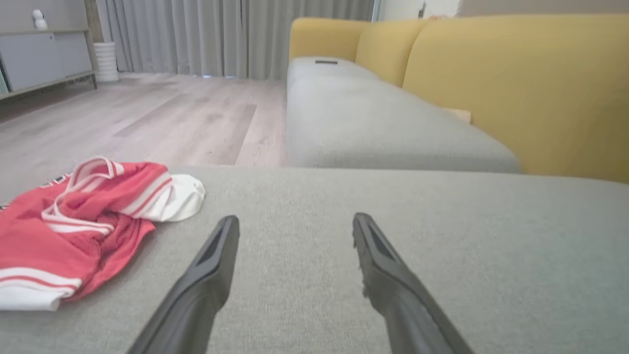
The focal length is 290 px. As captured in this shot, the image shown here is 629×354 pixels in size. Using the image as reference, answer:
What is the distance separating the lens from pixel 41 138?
1.46 m

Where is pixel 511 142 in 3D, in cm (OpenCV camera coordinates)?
(56.4, -9.7, 86.2)

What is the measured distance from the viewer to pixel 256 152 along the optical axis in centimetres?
153.8

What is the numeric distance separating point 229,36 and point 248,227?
379.1cm

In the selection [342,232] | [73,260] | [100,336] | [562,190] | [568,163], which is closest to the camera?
[100,336]

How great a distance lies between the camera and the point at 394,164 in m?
0.70

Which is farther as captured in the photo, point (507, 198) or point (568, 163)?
point (568, 163)

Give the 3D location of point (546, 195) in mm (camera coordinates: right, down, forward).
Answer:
(352, 29, 450)

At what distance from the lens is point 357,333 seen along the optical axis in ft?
0.70

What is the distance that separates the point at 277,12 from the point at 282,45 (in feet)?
1.18

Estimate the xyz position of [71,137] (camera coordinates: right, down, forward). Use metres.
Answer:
(-1.357, -0.225, 1.510)

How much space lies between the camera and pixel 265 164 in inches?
55.99

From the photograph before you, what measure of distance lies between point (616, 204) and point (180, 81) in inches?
140.74

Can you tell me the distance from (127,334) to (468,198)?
0.42 metres

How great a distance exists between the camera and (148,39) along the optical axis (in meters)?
3.45

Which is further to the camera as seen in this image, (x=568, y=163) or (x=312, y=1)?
(x=312, y=1)

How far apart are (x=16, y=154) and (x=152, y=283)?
167.1 cm

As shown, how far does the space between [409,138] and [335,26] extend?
238.4 centimetres

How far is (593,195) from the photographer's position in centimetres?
47.7

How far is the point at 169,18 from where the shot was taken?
338.7 cm

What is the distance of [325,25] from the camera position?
9.021 ft

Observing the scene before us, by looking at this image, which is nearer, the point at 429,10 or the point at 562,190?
the point at 562,190

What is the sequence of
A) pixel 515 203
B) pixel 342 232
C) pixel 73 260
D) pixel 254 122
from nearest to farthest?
pixel 73 260 → pixel 342 232 → pixel 515 203 → pixel 254 122
